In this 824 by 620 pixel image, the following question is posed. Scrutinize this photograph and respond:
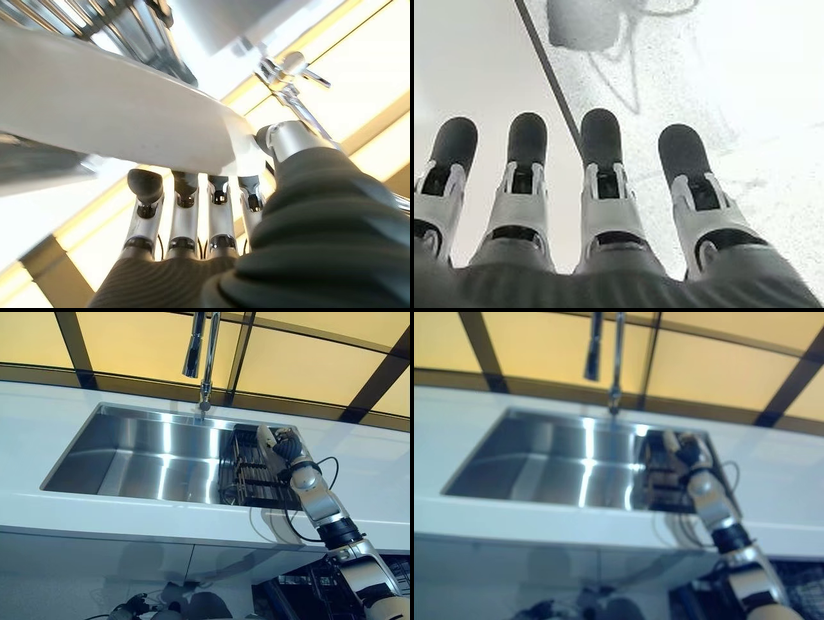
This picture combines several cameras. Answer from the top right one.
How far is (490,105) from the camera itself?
36.4 cm

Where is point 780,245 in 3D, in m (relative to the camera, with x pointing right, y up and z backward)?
(0.193, -0.111, -0.602)

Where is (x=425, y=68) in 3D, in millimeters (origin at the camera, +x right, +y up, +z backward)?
(-136, 60, -291)

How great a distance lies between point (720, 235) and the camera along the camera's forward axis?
9.6 centimetres

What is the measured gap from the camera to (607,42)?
0.561 meters

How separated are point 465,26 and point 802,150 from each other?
41.6cm

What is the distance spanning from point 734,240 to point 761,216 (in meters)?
0.527

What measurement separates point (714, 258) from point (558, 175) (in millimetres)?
374

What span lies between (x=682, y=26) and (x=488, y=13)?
24.2cm

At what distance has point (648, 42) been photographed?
557 millimetres

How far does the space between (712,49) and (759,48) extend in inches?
2.00

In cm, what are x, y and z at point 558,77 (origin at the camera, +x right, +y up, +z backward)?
(-7.9, 10.1, -57.4)

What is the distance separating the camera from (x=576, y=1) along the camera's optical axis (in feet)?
1.812

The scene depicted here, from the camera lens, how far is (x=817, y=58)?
1.796 feet

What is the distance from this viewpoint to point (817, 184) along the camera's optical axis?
1.910 feet

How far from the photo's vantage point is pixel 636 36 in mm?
556

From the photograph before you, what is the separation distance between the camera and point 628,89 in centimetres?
57.2

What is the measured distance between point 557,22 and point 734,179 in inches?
11.71
